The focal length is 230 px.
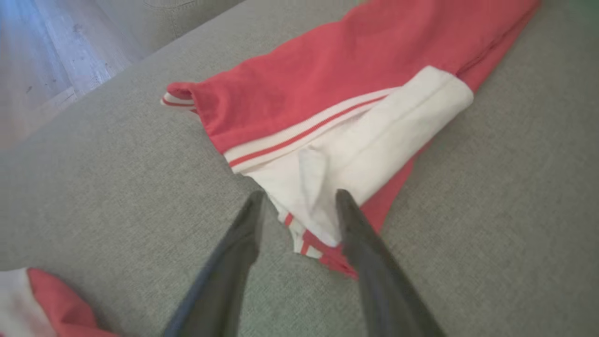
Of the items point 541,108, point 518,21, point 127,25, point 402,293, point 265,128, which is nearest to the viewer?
point 402,293

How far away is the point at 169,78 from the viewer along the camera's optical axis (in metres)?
0.21

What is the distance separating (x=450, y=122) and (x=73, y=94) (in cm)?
111.8

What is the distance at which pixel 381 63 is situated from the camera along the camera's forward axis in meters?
0.16

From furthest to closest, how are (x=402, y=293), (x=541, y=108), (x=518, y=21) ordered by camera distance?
(x=518, y=21) > (x=541, y=108) > (x=402, y=293)

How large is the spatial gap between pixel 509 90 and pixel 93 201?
32.6cm

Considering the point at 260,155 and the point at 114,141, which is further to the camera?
the point at 114,141

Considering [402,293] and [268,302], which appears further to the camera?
[268,302]

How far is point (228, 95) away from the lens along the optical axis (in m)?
0.14

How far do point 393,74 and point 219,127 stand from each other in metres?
0.12

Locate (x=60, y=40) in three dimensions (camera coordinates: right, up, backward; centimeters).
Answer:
(-104.6, 60.9, -92.8)

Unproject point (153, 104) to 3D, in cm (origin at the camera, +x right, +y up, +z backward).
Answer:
(-12.8, 6.6, -19.8)

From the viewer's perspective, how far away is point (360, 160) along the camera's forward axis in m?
0.13

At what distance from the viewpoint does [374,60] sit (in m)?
0.16

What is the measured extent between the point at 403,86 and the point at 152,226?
187 mm

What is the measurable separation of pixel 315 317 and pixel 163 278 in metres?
0.09

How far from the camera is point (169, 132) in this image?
0.18 metres

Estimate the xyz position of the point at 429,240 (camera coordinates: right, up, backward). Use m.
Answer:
(0.077, -0.037, -0.134)

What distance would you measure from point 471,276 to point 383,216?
59mm

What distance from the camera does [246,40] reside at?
224 millimetres

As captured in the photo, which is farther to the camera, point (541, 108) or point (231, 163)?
point (541, 108)

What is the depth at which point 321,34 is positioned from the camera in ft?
0.55

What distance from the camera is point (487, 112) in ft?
0.54
